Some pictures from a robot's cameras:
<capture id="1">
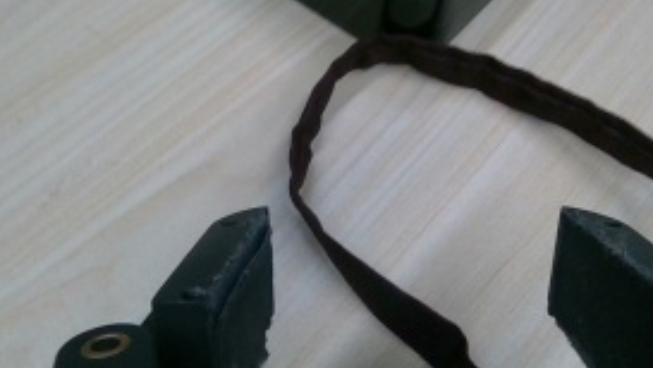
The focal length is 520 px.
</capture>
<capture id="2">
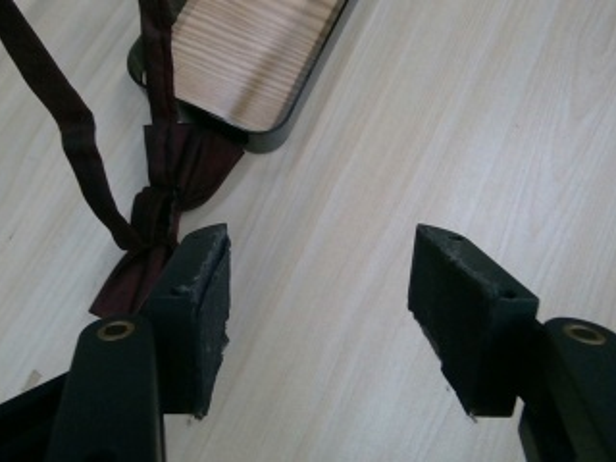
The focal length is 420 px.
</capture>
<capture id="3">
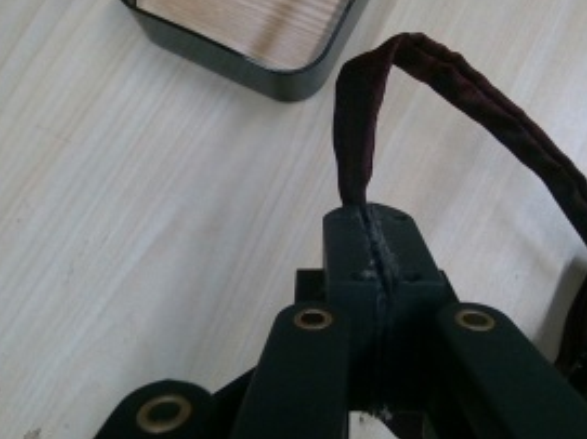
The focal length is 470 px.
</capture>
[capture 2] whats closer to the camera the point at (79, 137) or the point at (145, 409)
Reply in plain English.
the point at (145, 409)

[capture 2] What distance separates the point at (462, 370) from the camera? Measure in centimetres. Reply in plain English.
That's 8.0 centimeters.

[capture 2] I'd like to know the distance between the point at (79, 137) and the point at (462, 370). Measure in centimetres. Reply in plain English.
That's roughly 14.8 centimeters.

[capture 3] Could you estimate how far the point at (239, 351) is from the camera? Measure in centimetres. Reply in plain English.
Roughly 20.0 centimeters from the viewpoint.

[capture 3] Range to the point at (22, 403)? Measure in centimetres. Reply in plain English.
20.1 centimeters or so.

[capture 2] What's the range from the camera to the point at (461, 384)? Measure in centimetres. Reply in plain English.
The camera is 8.1 centimeters from the point at (461, 384).

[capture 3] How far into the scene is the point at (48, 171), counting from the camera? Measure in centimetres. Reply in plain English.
I'd estimate 21.8 centimeters.

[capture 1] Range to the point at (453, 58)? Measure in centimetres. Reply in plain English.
17.9 centimeters or so.

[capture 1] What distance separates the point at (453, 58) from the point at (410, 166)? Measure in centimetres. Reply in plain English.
Somewhere around 4.2 centimeters.

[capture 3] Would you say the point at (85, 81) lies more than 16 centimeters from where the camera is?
Yes

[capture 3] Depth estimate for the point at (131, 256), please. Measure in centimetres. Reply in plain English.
Looks like 20.9 centimeters.

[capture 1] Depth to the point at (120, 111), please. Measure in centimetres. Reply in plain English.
Roughly 18.5 centimeters from the viewpoint.

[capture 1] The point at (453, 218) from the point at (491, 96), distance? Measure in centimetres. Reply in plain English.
About 4.9 centimeters apart.

